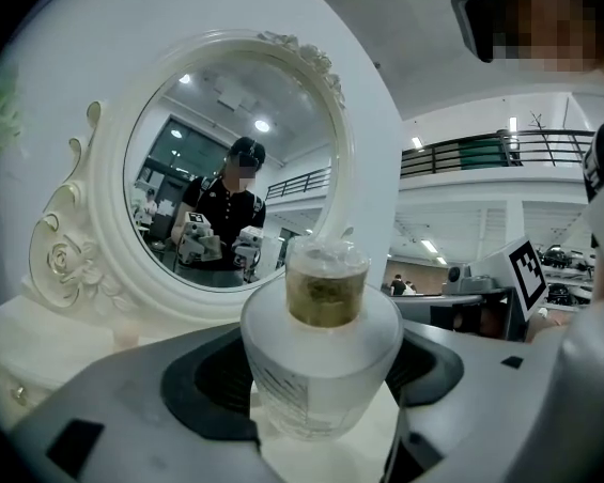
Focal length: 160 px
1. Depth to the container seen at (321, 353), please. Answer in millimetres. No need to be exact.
65 mm or so.
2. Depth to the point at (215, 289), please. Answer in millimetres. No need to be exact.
275 mm or so.
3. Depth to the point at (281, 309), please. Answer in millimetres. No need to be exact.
87 mm or so.
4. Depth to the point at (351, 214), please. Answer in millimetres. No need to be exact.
457 mm or so.
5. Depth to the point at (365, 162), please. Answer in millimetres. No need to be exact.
494 mm or so.
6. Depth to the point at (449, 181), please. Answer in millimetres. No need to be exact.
1785 mm or so.
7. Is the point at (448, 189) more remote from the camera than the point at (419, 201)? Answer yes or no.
No
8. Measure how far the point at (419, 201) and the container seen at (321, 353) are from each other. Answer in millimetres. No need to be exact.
The distance is about 3002 mm.
